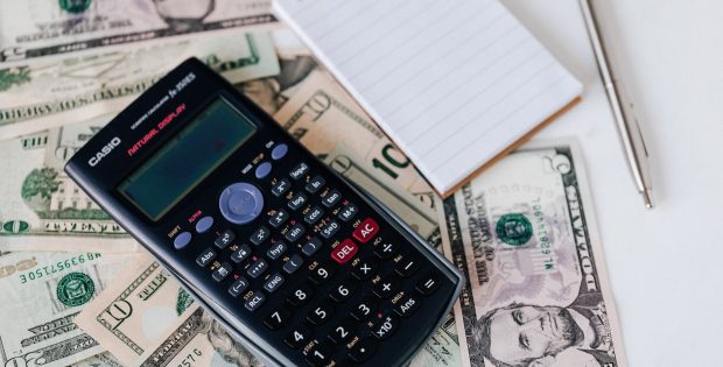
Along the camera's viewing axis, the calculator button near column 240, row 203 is 55.2 centimetres out.
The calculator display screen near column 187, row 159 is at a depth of 56.2 centimetres.
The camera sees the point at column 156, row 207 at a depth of 55.3 centimetres.
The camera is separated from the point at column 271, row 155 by 56.2 centimetres.
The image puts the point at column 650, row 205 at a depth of 57.2 centimetres.
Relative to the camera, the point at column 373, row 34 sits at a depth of 59.8 centimetres.
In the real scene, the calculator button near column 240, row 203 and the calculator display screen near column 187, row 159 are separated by 3.3 centimetres, point to point.
